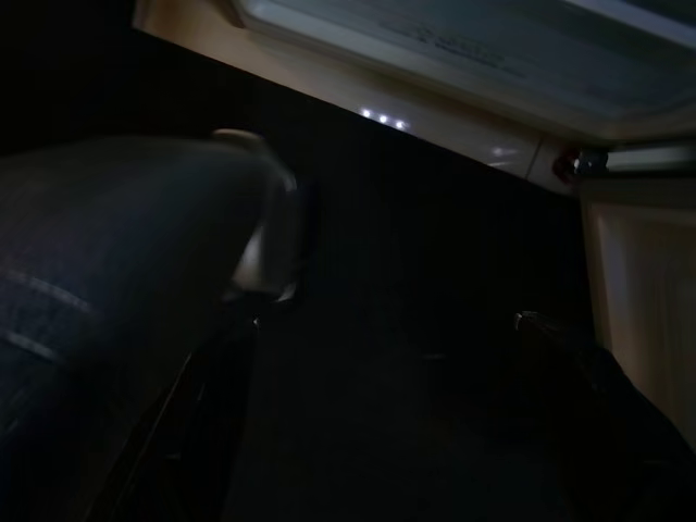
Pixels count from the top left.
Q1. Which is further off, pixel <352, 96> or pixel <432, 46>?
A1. pixel <352, 96>

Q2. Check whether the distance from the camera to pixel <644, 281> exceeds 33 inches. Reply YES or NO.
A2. NO

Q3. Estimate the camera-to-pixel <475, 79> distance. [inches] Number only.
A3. 17.9

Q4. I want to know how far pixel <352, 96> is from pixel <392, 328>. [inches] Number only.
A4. 11.4

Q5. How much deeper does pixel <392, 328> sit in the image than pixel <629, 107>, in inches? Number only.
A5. 6.3

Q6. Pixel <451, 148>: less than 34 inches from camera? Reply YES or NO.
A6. YES

